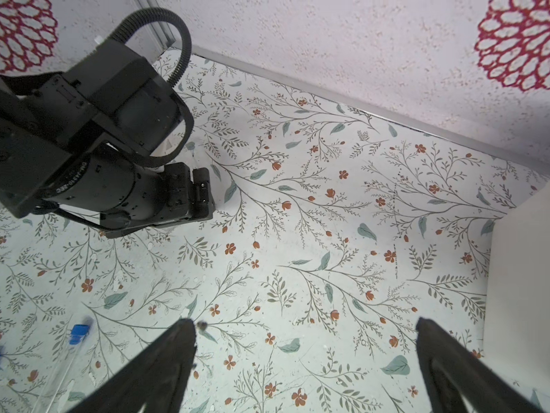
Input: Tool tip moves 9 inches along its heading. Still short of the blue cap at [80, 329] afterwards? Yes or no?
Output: No
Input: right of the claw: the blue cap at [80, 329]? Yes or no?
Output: No
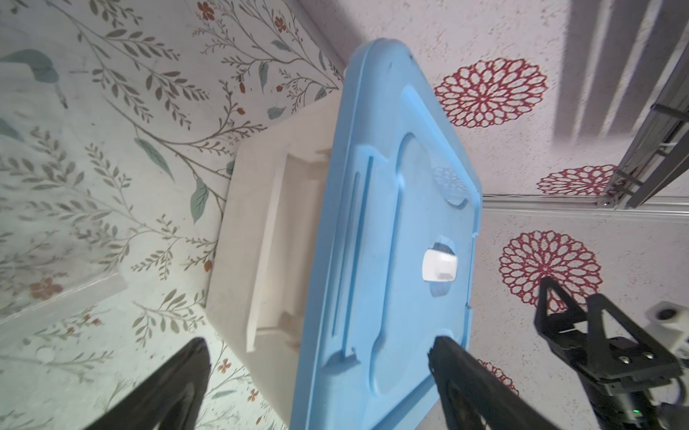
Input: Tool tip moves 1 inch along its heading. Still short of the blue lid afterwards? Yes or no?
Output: Yes
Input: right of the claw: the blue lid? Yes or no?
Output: Yes
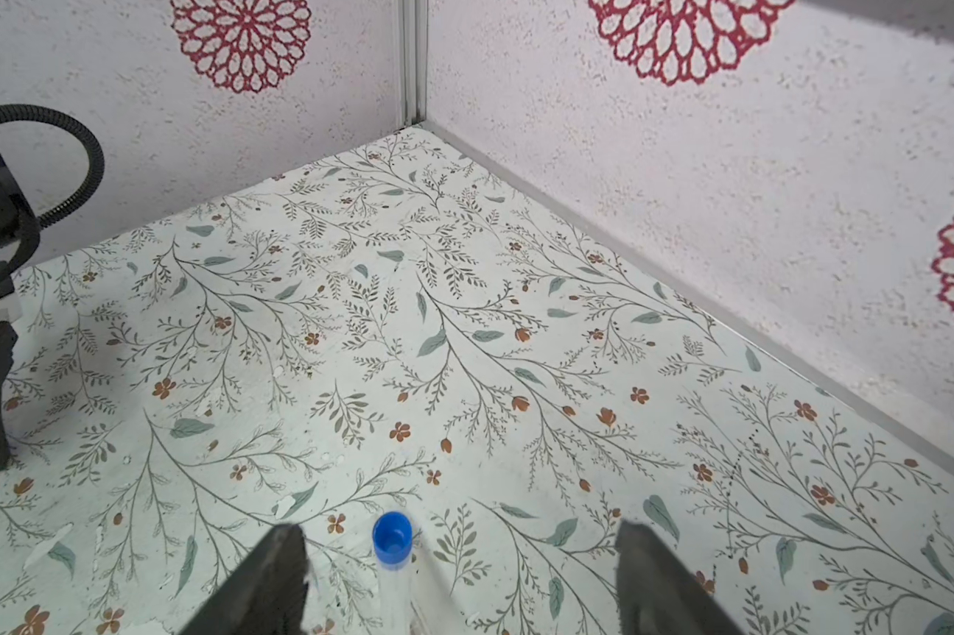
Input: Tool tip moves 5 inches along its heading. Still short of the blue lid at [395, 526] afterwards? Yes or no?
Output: No
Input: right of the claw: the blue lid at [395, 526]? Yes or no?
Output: No
